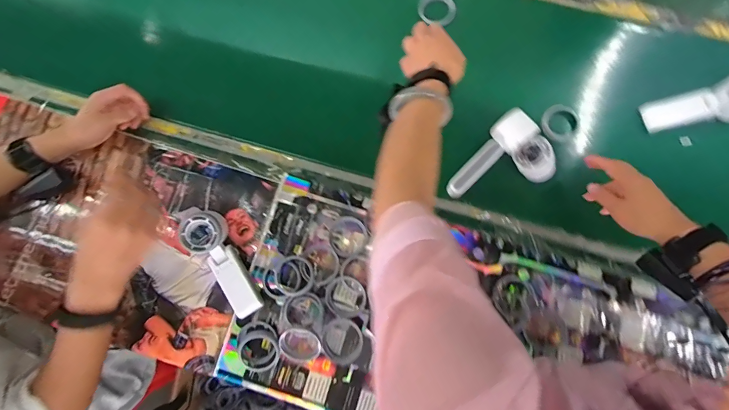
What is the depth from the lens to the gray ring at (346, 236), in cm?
59.0
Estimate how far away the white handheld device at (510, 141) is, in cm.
58.3
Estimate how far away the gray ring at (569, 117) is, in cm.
62.6
